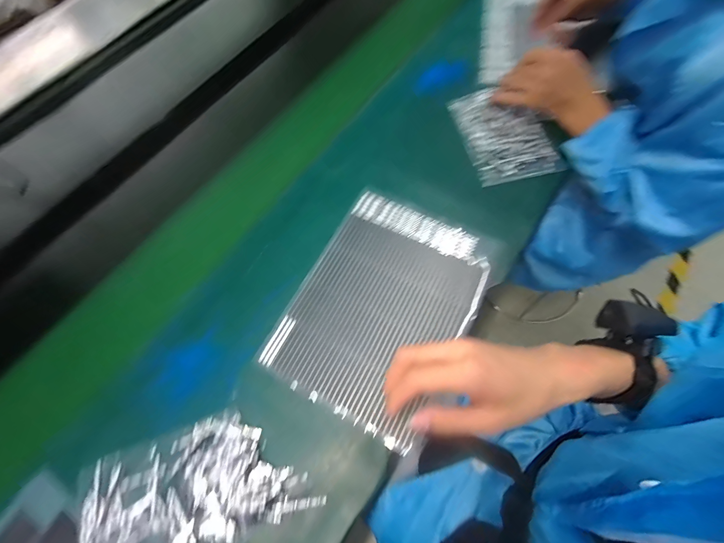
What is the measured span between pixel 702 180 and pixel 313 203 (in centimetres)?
53.0

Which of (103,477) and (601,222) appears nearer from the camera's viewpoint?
(103,477)

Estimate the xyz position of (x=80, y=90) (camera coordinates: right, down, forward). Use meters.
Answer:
(-0.780, -0.503, 0.885)

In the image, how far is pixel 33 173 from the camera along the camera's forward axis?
2.638 ft

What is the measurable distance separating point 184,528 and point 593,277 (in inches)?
33.97

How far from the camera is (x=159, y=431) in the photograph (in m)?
0.387

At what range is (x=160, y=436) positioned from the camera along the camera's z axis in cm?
38.5

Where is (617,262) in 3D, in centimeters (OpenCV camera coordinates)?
(52.8, -1.8, 66.0)

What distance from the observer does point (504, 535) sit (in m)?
0.391

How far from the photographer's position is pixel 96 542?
341 mm

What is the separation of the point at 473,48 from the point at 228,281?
0.642 m

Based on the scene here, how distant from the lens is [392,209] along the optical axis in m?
0.490

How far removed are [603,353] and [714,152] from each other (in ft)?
0.905

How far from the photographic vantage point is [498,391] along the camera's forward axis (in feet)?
0.808

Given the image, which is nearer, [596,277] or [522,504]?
[522,504]

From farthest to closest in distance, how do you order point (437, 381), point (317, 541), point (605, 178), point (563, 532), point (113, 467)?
point (605, 178) > point (113, 467) > point (317, 541) > point (563, 532) > point (437, 381)

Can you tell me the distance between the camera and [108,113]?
0.951m

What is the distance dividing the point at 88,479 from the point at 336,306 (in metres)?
0.344

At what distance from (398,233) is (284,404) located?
28.0 cm

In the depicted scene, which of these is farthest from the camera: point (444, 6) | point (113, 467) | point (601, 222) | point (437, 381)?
point (444, 6)

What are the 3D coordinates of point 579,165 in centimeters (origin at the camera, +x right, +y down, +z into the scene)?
(33.8, -16.5, 49.7)

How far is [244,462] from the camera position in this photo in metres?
0.360
